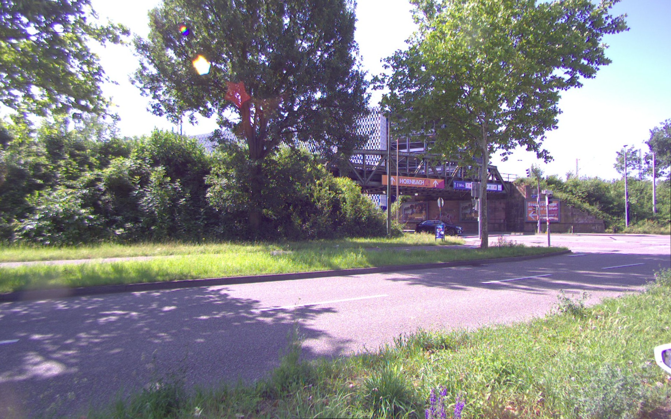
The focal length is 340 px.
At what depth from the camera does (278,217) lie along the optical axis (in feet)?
75.9

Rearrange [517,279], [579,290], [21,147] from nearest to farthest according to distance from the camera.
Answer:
[579,290], [517,279], [21,147]

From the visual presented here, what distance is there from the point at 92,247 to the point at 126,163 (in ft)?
26.9

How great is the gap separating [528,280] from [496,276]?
0.95m

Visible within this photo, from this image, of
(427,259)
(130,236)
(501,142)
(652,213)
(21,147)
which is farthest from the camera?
(652,213)

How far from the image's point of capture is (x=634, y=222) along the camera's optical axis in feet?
137

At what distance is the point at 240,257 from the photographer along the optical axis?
10900 millimetres

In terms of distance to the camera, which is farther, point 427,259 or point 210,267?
point 427,259

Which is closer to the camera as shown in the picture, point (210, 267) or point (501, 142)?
point (210, 267)

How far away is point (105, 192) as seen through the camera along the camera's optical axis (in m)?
18.9

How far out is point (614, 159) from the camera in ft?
170

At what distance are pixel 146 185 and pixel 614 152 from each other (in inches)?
2414

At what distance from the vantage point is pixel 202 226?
20.4 meters

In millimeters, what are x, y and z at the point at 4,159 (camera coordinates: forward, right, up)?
(18322, -17774, 2716)

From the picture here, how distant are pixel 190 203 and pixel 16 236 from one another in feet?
26.7

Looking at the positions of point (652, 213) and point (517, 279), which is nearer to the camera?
point (517, 279)

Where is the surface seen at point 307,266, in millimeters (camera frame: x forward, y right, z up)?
(9952, -877, -1524)

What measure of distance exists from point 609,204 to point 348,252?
1857 inches

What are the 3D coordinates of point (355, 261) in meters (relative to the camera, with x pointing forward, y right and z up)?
(10.99, 0.55, -1.51)

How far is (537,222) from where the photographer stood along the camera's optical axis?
44.9m

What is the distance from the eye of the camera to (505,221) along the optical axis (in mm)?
46568

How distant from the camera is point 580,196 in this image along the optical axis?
45066 mm

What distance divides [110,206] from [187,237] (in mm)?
4417
